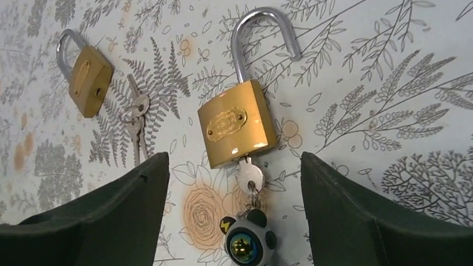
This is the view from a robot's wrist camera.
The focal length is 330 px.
- Which side of the brass padlock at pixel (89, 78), right or left in the image, would need padding to protect it from a sideways knock against the shackle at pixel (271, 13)?
Options: right | left
- right
- Turn the photo upside down with a half-turn. Is the brass padlock then to the right or left of the shackle?
Options: right | left
- right
- If a scanner read this picture from top to bottom, which of the shackle or the brass padlock would get scanned last?
Options: the shackle | the brass padlock
- the brass padlock
- Is `depth(the shackle) - depth(the brass padlock)` negative or positive?
Options: negative | positive
- negative
